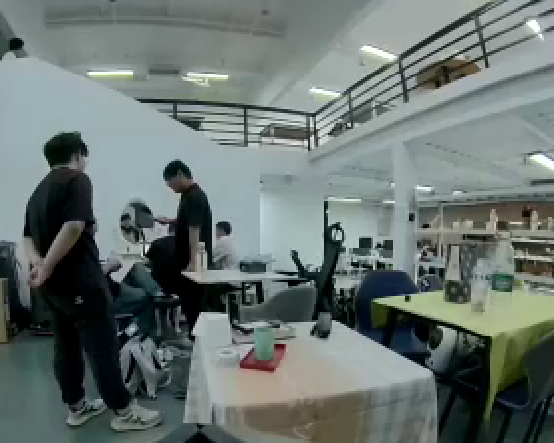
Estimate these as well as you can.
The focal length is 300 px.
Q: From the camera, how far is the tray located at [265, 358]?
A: 0.82 m
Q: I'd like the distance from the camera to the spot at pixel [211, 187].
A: 3.78 m
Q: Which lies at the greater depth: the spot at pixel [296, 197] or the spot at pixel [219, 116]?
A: the spot at pixel [296, 197]
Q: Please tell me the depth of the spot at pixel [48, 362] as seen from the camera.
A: 1.83 m
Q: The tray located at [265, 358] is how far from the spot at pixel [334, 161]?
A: 5.02 m
